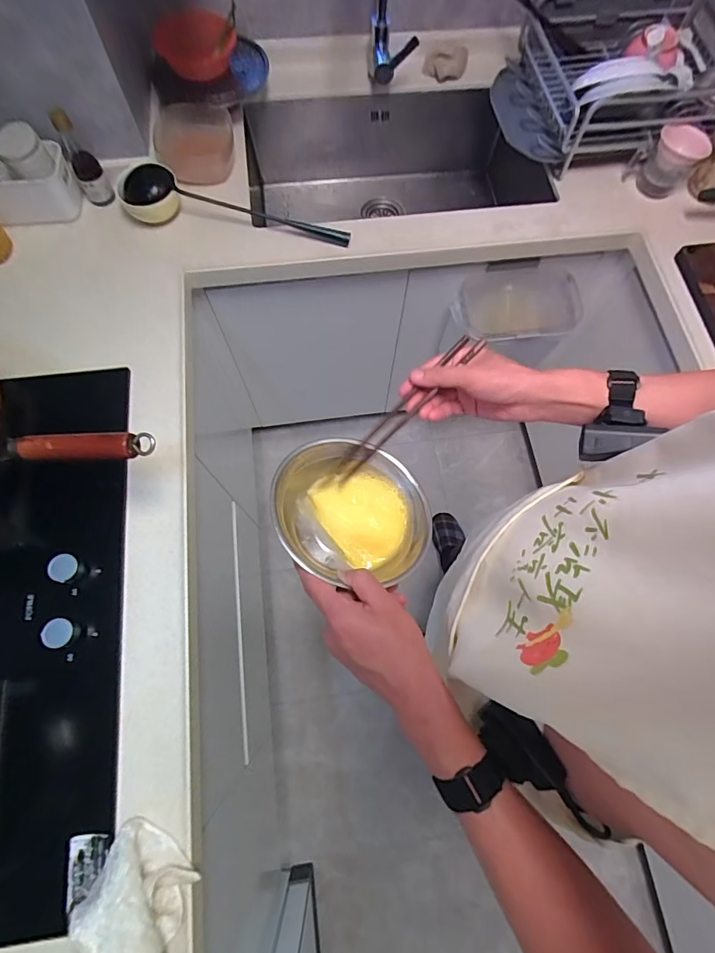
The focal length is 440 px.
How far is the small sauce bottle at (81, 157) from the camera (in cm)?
84.2
